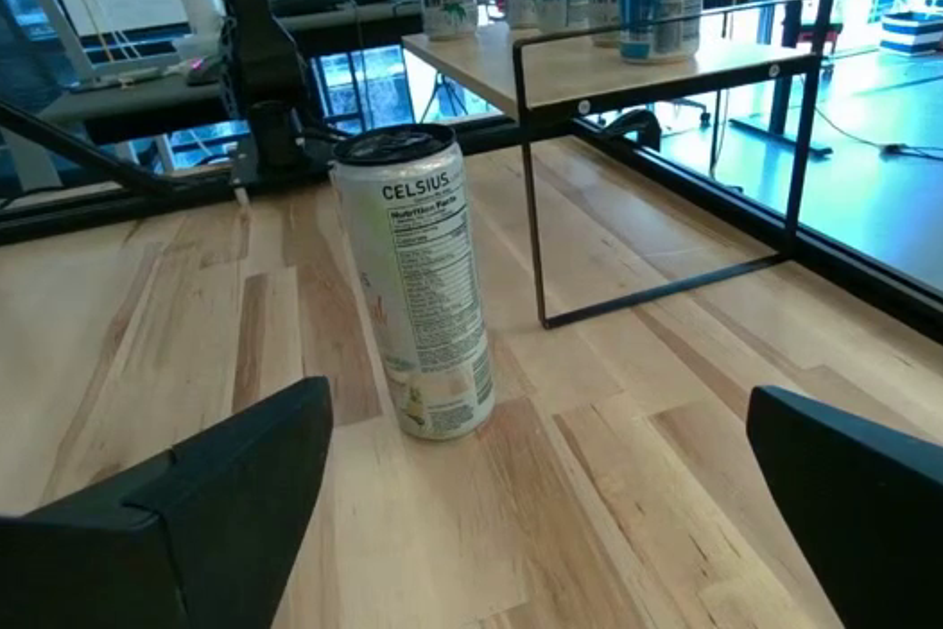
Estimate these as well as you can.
Does the Arctic-labelled can at pixel (398, 172) measure wider than 0.1 m across? Reply YES or NO. NO
If you measured the Arctic-labelled can at pixel (398, 172) with a tape, what would you get along its longest side (m)? Tell me briefly. 0.158 m.
